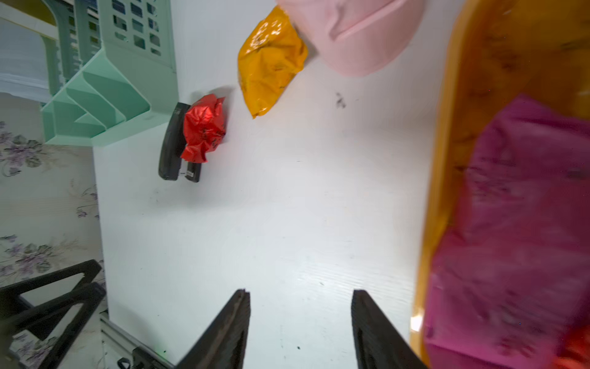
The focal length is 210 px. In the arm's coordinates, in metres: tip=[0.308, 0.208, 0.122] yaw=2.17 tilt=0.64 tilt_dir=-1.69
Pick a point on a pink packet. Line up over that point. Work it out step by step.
Pink packet: pixel (527, 224)
Spot straight below the gripper: (357, 233)
Gap right in the picture ~ 0.092 m
Gap up in the picture ~ 0.033 m
Picture right, in the arm's axes = (cos(yaw), sin(yaw)) = (cos(2.17), sin(2.17)) = (-0.564, 0.826)
Picture up, in the arm's axes = (-sin(yaw), cos(yaw)) = (-0.826, -0.564)
Move = gap right * picture right + gap up * picture up = 0.092 * (-0.564, 0.826) + 0.033 * (-0.826, -0.564) = (-0.079, 0.057) m
Goal = tip + move = (0.308, 0.208) + (-0.079, 0.057) = (0.229, 0.265) m
Length of the move = sqrt((-0.079)**2 + 0.057**2) = 0.097 m
Lined up already (within 0.02 m)? 0.097 >= 0.02, so no
